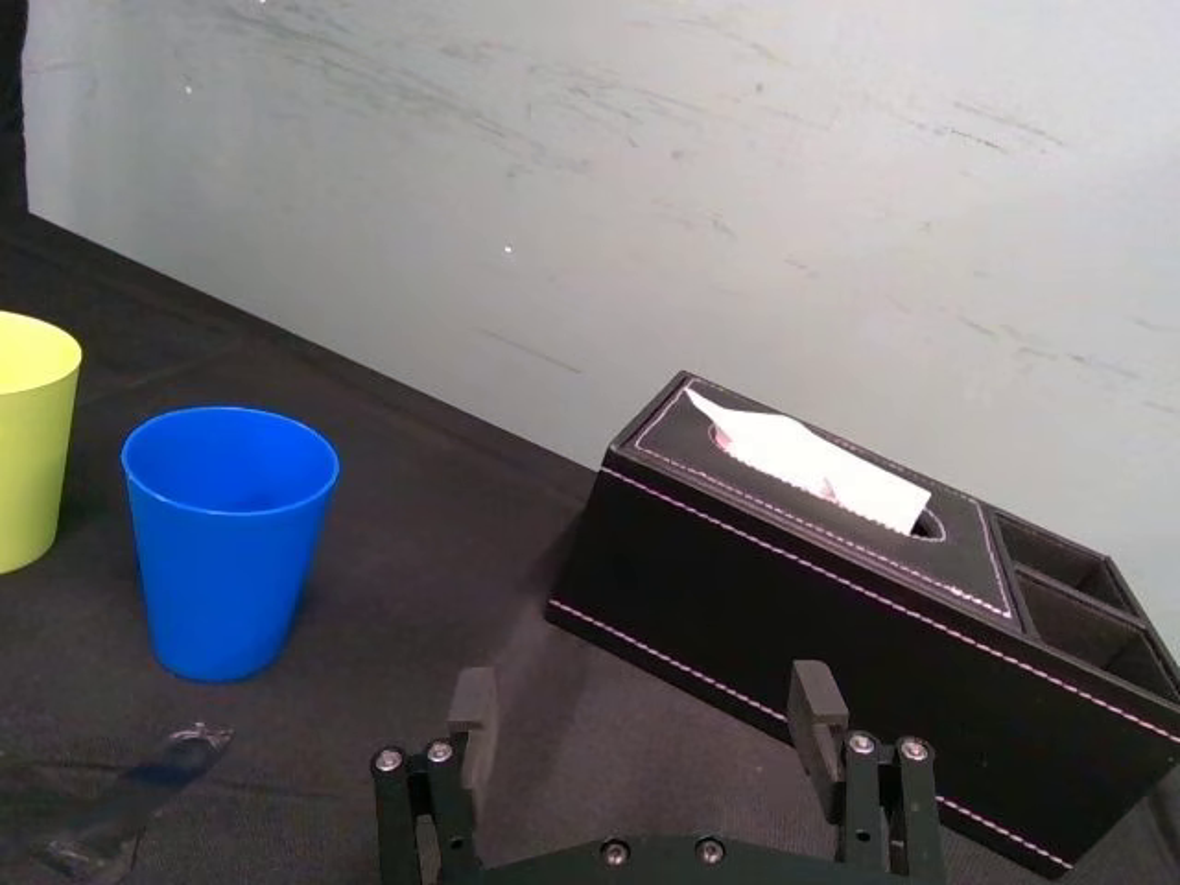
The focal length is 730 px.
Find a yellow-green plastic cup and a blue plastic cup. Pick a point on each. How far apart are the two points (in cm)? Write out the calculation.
Yellow-green plastic cup: at (39, 354), depth ≈ 26.7 cm
Blue plastic cup: at (231, 487), depth ≈ 26.8 cm
Gap in the image plane ≈ 8.7 cm
Depth gap = 26.8 - 26.7 = 0.1 cm
Total distance = sqrt(gap in the image plane^2 + depth gap^2) = sqrt(8.7^2 + 0.1^2) = 8.7 cm
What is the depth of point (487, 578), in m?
0.350
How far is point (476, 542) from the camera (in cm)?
37.0
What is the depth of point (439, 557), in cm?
35.1
